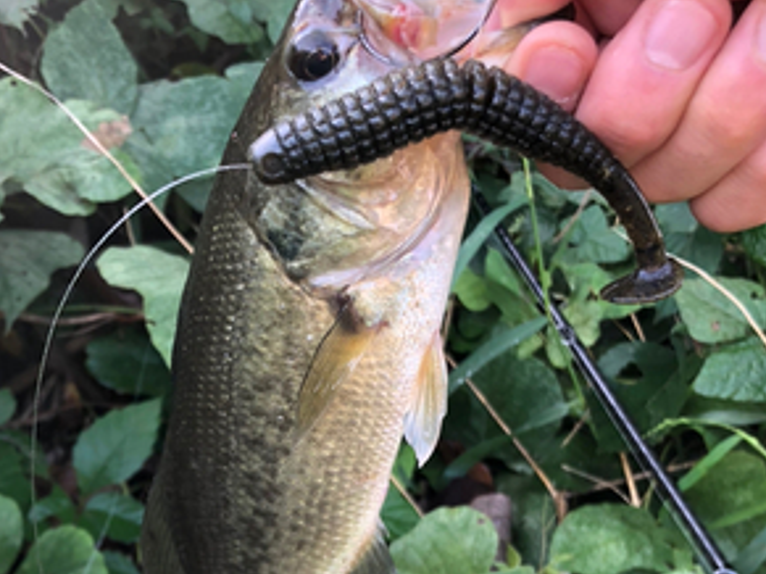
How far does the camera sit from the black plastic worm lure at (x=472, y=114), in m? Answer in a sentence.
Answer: From where the picture was taken, the black plastic worm lure at (x=472, y=114) is about 0.231 meters away.
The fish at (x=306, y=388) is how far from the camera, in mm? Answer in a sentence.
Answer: The distance from the camera to the fish at (x=306, y=388) is 286 millimeters.
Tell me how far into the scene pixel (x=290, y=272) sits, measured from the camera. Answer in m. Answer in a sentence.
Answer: Pixel (x=290, y=272) appears at a camera distance of 0.280 meters.
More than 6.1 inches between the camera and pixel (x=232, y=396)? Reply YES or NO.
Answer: YES
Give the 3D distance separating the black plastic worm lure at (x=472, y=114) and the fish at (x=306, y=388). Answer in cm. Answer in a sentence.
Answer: The estimated distance from the fish at (x=306, y=388) to the black plastic worm lure at (x=472, y=114) is 9.0 centimeters.
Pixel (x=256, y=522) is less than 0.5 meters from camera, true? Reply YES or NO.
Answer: YES
